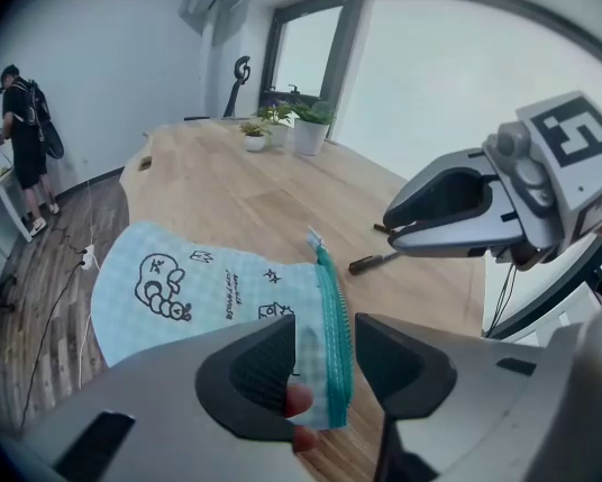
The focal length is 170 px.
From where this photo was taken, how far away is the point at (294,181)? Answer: about 13.2in
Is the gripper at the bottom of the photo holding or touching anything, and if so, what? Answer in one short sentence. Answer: Its jaws are at the zipped edge of the light blue pouch, but it isn't clear whether they are touching it.
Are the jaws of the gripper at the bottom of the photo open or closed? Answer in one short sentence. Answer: The jaws are open, with a gap between them.
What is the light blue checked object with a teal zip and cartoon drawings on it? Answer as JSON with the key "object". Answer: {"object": "zip pouch"}
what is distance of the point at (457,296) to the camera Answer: about 6.7in
